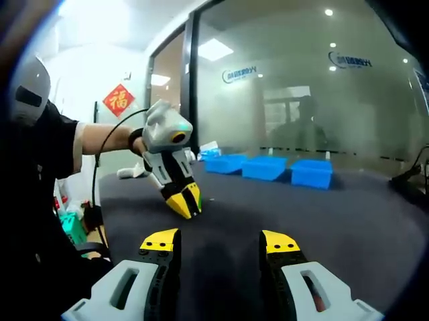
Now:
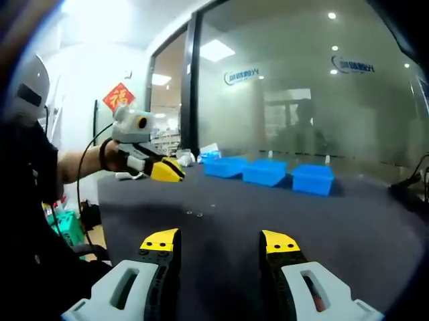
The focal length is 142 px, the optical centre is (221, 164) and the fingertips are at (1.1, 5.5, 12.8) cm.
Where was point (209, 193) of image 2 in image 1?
[209, 189]
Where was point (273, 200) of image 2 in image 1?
[272, 195]
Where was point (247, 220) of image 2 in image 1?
[246, 216]
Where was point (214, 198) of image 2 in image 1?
[214, 193]
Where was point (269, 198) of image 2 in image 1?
[268, 193]
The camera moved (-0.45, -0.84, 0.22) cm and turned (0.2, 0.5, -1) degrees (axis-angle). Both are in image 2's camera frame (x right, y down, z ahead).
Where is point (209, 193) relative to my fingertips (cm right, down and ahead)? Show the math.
Match in image 1: (209, 189)
Lens distortion: small
With the camera's turn undone = (209, 189) rotated by (-0.2, -0.5, 1) degrees = (207, 189)
Parallax in y = 189 − 193 = -4 px, too small to triangulate
Depth ≈ 36.5 cm
Right of the camera = (x − centre x) × depth / focal length = (209 − 221) × 36.5 / 142 = -3.1 cm
Down from the camera = (y − centre y) × depth / focal length = (193 − 164) × 36.5 / 142 = 7.5 cm
Offset = (right, down, depth) − fingertips = (-3.1, 7.5, 36.5) − (1.1, 5.5, 12.8) = (-4.2, 2.0, 23.7) cm
If I closed now, would that point be between the fingertips? no
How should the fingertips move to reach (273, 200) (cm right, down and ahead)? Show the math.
Match in image 1: (272, 195)
Lens distortion: small
With the camera's turn undone = (272, 195) rotated by (-0.2, -0.5, 1) degrees = (270, 196)
Parallax in y = 196 − 200 = -4 px, too small to triangulate
Depth ≈ 30.3 cm
Right of the camera ≈ 11.9 cm
Down from the camera ≈ 8.3 cm
Offset = (right, down, depth) − fingertips = (11.9, 8.3, 30.3) − (1.1, 5.5, 12.8) = (10.8, 2.8, 17.5) cm
If I closed now, would that point be between the fingertips? no
